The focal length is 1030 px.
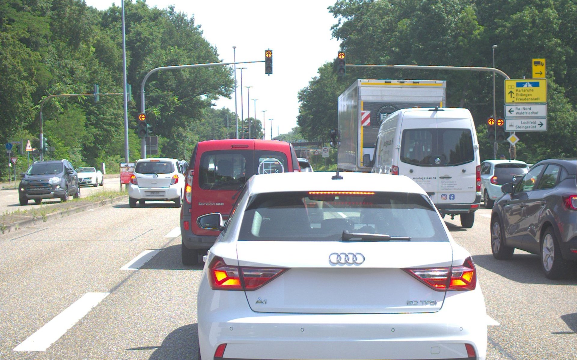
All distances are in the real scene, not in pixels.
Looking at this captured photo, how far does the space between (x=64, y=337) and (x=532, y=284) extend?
625 cm

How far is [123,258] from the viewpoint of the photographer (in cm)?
1551

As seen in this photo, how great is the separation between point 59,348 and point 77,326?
1.00 metres

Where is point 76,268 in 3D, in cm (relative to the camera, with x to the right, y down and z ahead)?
(-287, 125, 1403)

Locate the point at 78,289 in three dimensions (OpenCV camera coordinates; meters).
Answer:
(-2.36, 1.29, 11.71)

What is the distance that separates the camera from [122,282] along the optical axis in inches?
491

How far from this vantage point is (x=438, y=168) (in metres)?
22.0

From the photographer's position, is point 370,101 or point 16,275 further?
point 370,101

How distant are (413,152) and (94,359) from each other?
15.4 metres

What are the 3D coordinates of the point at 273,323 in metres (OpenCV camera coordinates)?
(-0.07, 0.81, 5.67)

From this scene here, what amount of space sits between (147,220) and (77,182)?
15116mm

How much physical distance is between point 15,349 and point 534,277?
7.46 metres

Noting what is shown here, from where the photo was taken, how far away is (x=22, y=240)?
60.6 feet

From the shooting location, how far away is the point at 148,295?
1138cm

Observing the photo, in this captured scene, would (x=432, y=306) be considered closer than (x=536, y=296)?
Yes

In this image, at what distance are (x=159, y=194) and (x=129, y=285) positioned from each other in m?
19.4

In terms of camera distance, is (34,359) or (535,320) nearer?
(34,359)

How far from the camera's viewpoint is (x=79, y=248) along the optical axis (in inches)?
671

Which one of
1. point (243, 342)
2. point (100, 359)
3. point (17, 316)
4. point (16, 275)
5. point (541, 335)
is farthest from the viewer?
point (16, 275)

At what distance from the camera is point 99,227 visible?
22248 millimetres

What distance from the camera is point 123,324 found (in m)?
9.39

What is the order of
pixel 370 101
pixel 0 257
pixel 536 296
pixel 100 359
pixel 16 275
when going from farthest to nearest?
pixel 370 101 > pixel 0 257 > pixel 16 275 > pixel 536 296 > pixel 100 359

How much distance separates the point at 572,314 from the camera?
10259mm
